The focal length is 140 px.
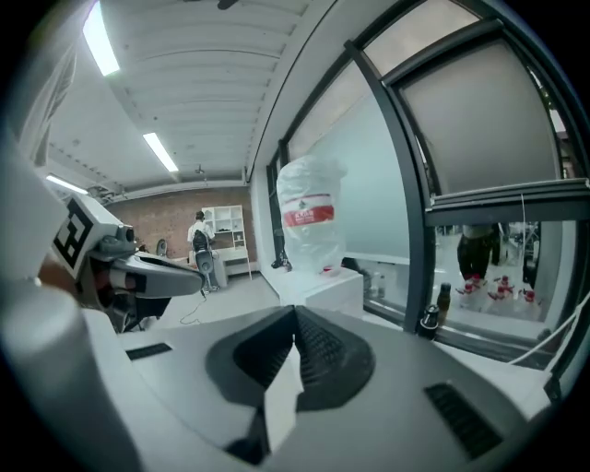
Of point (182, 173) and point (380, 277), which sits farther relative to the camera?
point (182, 173)

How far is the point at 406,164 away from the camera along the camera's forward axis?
0.539m

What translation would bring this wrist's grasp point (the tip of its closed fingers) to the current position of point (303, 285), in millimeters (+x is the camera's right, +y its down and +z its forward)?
(25, 124, 375)

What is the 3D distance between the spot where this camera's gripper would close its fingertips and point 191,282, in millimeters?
118

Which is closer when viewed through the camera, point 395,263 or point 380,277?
point 395,263

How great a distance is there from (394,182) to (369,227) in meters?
0.356

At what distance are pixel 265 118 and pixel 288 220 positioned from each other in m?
1.968

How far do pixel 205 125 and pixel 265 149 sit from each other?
1.113 meters

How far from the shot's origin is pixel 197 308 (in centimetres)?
180.0

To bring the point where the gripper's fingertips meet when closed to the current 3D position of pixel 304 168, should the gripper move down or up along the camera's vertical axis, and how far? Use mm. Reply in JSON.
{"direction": "up", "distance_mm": 294}

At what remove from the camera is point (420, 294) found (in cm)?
53.2

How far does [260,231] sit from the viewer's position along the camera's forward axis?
9.360 ft

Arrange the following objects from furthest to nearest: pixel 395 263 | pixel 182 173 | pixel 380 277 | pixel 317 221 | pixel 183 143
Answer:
1. pixel 182 173
2. pixel 183 143
3. pixel 380 277
4. pixel 395 263
5. pixel 317 221

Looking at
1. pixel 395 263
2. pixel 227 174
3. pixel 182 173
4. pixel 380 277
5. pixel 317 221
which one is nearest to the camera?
pixel 317 221

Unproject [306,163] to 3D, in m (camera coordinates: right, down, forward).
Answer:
(0.027, -0.258, 0.458)

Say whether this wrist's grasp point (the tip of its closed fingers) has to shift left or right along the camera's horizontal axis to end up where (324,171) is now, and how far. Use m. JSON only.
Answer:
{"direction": "right", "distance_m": 0.096}

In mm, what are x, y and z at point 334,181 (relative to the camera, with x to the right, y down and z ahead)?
(129, -201, 476)

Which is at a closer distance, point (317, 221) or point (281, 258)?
point (317, 221)

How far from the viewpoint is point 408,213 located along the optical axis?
22.54 inches

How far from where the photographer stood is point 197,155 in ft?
7.274

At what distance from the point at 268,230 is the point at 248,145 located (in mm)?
1806

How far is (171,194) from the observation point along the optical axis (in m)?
2.791

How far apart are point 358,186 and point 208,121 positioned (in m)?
2.333

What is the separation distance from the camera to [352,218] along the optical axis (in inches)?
42.38

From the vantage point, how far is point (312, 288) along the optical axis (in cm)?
45.6

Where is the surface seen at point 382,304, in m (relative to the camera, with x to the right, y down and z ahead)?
(0.627, 0.516, 0.888)

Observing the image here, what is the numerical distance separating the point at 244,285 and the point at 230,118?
123.90 inches
